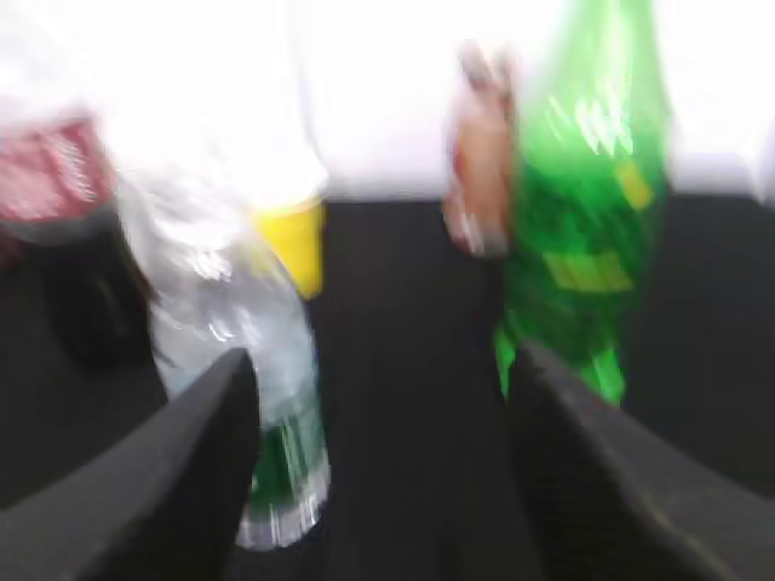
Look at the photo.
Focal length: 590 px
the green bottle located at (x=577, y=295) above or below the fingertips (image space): above
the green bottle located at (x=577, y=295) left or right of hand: right
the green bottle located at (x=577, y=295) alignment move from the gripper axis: right: 78 mm, then down: 35 mm
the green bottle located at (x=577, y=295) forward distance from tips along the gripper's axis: 109 mm
